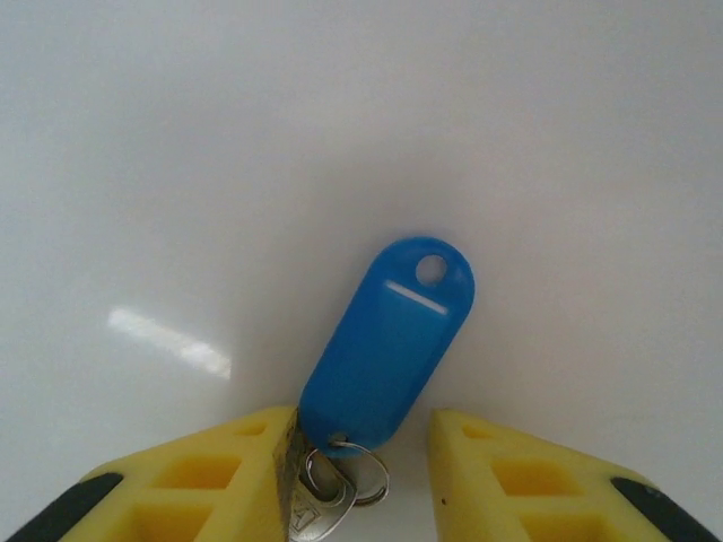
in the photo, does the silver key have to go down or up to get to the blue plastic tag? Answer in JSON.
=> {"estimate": "up"}
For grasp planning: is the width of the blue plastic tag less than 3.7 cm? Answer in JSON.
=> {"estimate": true}
